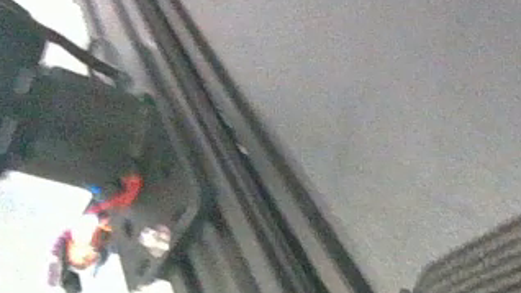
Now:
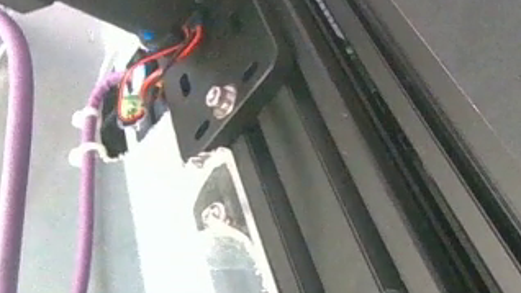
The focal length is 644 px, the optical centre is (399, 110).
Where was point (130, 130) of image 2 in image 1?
[84, 273]
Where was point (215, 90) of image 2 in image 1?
[152, 232]
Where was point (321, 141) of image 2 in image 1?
[239, 267]
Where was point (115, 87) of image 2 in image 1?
[71, 234]
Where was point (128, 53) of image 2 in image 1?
[85, 201]
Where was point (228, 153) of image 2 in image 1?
[166, 284]
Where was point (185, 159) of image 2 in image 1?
[132, 292]
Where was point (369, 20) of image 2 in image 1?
[271, 161]
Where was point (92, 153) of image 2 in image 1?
out of view
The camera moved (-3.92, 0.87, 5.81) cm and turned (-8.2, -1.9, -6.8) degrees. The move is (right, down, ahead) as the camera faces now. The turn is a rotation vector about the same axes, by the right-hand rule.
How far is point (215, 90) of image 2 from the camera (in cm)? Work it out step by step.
Same point in image 1: (152, 232)
Lens distortion: small
With the camera's turn undone = (152, 232) rotated by (8.2, 1.9, 6.8) degrees = (172, 110)
Shift in x = 172 − 215 = -43 px
Pixels from centre = 172 − 399 = -227 px
Depth = (focal length × move right − pixels from centre × move ahead) / shift = (644 × (-3.92) − (-227) × 5.81) / (-43) = (-2524.48 − (-1318.87)) / (-43) = -1205.61 / (-43) = 28.0 cm
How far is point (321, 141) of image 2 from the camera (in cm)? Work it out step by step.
Same point in image 1: (239, 267)
Lens distortion: small
With the camera's turn undone = (239, 267) rotated by (8.2, 1.9, 6.8) degrees = (253, 153)
Shift in x = 253 − 321 = -68 px
Pixels from centre = 253 − 399 = -146 px
Depth = (focal length × move right − pixels from centre × move ahead) / shift = (644 × (-3.92) − (-146) × 5.81) / (-68) = (-2524.48 − (-848.26)) / (-68) = -1676.22 / (-68) = 24.7 cm
